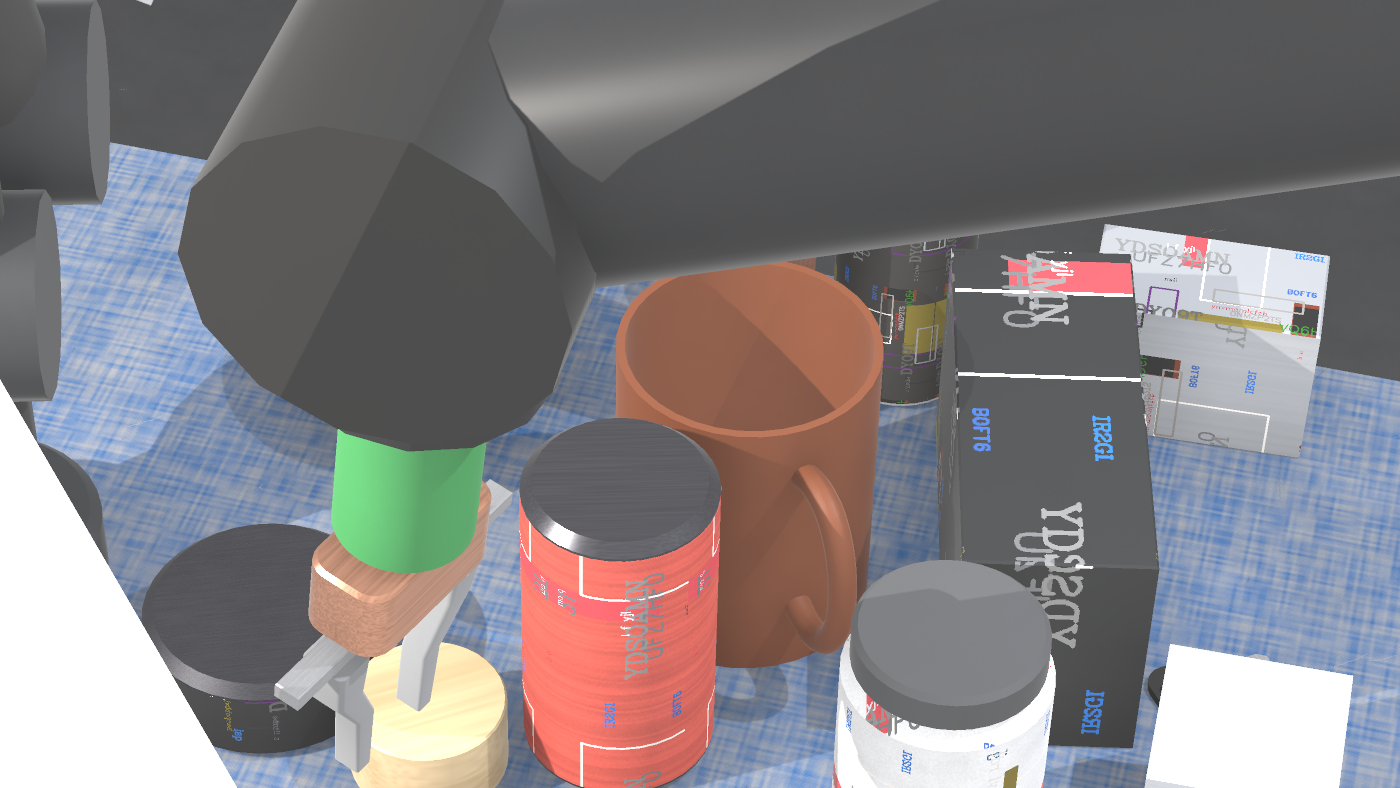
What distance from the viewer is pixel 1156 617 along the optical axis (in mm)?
1327

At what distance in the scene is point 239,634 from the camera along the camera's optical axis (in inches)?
49.77

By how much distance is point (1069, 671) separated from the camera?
49.37 inches

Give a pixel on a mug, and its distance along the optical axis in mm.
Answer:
(769, 480), 1242 mm

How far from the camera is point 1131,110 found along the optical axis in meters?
0.828

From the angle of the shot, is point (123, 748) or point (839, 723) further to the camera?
point (839, 723)

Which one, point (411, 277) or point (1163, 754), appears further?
point (1163, 754)

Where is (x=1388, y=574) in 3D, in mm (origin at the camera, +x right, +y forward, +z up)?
(252, 1345, -66)

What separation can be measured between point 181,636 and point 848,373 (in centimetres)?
25.1

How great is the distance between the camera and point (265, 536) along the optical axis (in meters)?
1.299

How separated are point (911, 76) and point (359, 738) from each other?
0.331 metres

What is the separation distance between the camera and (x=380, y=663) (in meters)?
1.263

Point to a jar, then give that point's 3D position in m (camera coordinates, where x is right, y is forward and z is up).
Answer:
[945,682], at (0.076, 1.134, -0.089)

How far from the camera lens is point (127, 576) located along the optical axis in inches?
52.44

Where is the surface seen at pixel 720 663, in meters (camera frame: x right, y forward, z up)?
(0.007, 1.304, -0.096)

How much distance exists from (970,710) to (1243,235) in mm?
1773

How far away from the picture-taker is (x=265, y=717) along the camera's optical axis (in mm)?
1253

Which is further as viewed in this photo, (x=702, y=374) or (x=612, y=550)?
(x=702, y=374)

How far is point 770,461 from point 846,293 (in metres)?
0.079
